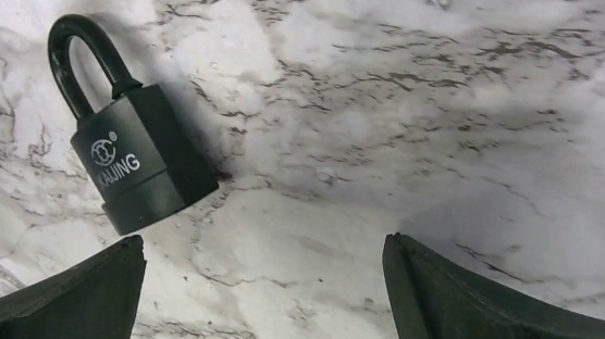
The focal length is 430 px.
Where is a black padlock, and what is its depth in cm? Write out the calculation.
Location: (147, 172)
Edges: (58, 20), (171, 213)
Span in the image = √((171 − 58)² + (213 − 20)²) = 224 px
Actual span ≈ 8.7 cm
Depth = focal length × actual span / span in the image = 430 × 8.7 / 224 = 16.7 cm
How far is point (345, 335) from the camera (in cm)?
18.7
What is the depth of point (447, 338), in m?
0.097
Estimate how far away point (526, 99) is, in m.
0.115
